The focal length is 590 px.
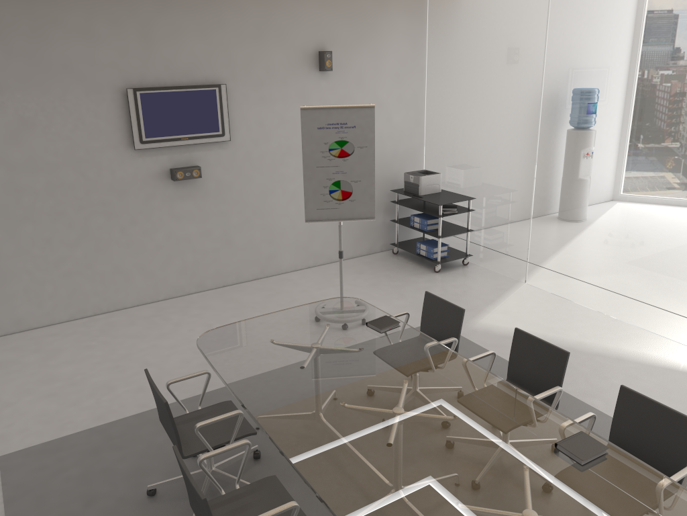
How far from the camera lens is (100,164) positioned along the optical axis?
5.83 metres

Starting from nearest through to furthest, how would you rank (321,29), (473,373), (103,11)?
(473,373) → (103,11) → (321,29)

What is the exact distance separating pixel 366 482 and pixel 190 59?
4.81 m

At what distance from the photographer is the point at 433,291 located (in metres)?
6.63

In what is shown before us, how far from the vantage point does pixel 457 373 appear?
3508 millimetres

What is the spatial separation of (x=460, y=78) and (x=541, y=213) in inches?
75.9

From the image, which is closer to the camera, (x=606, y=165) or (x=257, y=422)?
(x=257, y=422)

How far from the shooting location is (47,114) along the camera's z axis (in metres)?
5.48

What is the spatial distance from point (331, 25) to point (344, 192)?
93.0 inches

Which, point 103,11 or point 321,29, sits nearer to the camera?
point 103,11

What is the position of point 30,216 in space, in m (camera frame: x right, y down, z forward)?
(-2.96, -0.40, 5.62)

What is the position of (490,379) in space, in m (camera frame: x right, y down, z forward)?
(0.85, 0.70, 3.44)

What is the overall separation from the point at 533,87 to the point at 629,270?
6.92ft

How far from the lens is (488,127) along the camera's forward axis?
22.4 feet

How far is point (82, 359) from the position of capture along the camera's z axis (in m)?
5.30

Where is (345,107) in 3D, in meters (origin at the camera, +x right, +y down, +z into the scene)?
(0.02, -1.33, 5.26)

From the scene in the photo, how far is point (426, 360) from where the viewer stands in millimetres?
3669

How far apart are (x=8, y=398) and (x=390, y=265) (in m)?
4.38

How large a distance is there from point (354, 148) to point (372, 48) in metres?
2.28

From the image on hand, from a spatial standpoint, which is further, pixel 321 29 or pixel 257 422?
pixel 321 29

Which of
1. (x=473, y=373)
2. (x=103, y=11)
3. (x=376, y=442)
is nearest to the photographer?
(x=376, y=442)

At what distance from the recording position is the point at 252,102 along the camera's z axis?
21.3ft

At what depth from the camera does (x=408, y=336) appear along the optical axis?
3985mm
